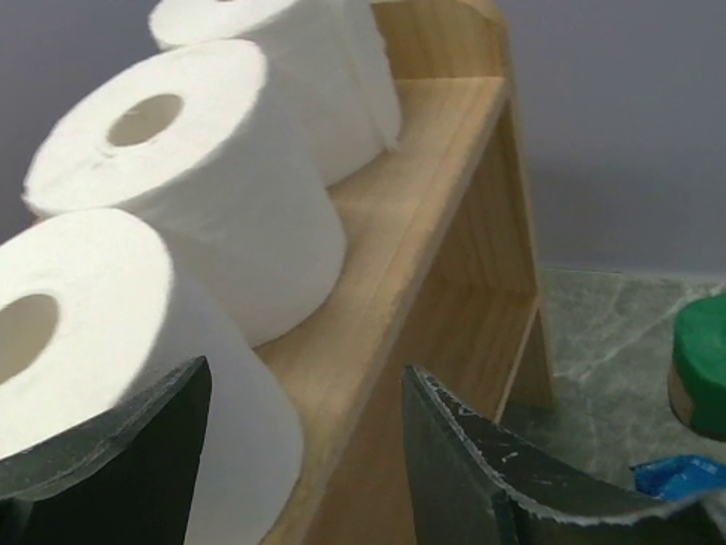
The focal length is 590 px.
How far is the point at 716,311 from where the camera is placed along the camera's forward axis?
56.1 centimetres

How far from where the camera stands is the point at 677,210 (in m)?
0.665

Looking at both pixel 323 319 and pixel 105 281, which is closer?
pixel 105 281

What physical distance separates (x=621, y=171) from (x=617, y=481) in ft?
1.060

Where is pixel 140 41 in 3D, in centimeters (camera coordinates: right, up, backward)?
(-20.0, 20.7, -52.5)

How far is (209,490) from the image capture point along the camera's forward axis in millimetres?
180

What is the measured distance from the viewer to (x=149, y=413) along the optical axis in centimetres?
10.0

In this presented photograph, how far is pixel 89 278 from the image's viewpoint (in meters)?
0.174

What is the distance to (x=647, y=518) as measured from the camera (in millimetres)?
42

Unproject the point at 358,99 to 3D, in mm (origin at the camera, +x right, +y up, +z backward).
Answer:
(-3, 89, -310)

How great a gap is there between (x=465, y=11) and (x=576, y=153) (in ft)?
1.192

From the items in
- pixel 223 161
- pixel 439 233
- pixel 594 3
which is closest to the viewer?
pixel 223 161

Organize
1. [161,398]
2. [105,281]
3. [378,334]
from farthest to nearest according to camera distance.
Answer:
[378,334], [105,281], [161,398]

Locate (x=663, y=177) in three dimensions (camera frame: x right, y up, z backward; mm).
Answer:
(313, 98, -637)

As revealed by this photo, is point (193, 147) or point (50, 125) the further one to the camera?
point (50, 125)

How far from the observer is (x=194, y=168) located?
0.204m

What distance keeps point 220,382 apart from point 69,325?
0.047 metres

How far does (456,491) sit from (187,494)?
0.066 metres

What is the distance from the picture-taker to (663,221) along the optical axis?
68.2cm

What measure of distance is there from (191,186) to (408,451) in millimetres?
123

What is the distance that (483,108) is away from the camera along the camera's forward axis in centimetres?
34.2

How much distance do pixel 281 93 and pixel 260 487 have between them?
153 millimetres

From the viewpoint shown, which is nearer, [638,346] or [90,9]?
[90,9]
